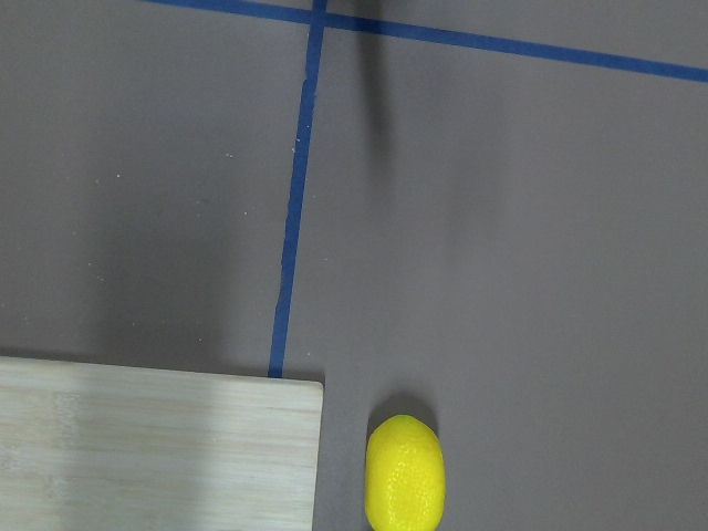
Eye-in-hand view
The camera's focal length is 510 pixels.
Prompt: How far is the spot at pixel (90,425) from the spot at pixel (272,354)?
[A] 17.2 inches
[B] 9.4 inches
[C] 5.1 inches
[D] 2.8 inches
Response: C

Prompt: The spot at pixel (337,333): more than 18 inches from the lens or not?
[A] Yes
[B] No
Response: B

Prompt: How far away from the viewer does the spot at pixel (272,354) sit?
[A] 21.9 inches
[B] 33.3 inches
[C] 14.4 inches
Response: C

Prompt: So how far is the spot at pixel (566,467) from the spot at pixel (685,149)?
[A] 14.2 inches
[B] 9.9 inches
[C] 20.4 inches
[D] 6.9 inches
Response: B

Prompt: What distance separates the spot at pixel (566,467) from the camera?
[A] 14.9 inches
[B] 23.6 inches
[C] 37.6 inches
[D] 9.3 inches
Response: A

Prompt: Checking: how far is the spot at pixel (480,138) from my camera right now?
[A] 7.5 inches
[B] 14.7 inches
Response: B

